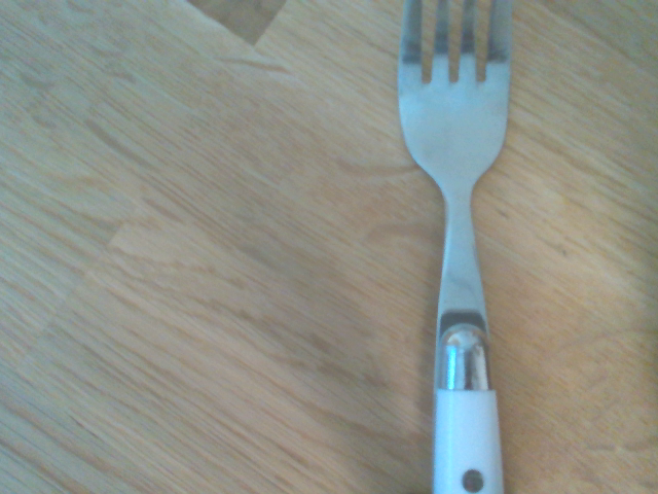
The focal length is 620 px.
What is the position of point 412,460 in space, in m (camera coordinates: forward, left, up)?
(0.149, -0.020, -0.052)

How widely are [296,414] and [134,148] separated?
3.08 inches

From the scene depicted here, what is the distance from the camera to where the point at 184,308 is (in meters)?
0.155

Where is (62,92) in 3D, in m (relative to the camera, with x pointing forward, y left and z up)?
(0.163, 0.069, 0.039)

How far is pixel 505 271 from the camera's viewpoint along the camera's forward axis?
15.3 cm

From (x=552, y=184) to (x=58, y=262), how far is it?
125 mm

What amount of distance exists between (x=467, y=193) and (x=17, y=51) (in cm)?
12.2

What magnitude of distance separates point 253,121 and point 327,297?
0.049 metres

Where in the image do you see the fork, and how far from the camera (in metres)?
[458, 206], 0.153 metres

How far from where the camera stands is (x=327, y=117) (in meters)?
0.159

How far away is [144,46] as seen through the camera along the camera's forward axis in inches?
6.41

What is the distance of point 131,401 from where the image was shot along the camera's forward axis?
154mm

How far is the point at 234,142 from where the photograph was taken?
159 mm

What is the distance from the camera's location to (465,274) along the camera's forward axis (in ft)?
0.486

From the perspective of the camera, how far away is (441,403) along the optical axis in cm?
14.1
